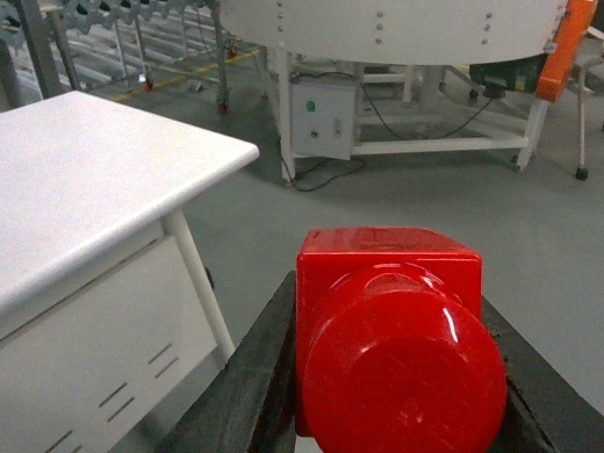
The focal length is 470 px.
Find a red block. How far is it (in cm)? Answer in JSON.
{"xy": [401, 372], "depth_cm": 6.1}
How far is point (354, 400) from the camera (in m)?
0.063
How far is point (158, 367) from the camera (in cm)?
80.3
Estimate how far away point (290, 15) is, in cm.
168.0
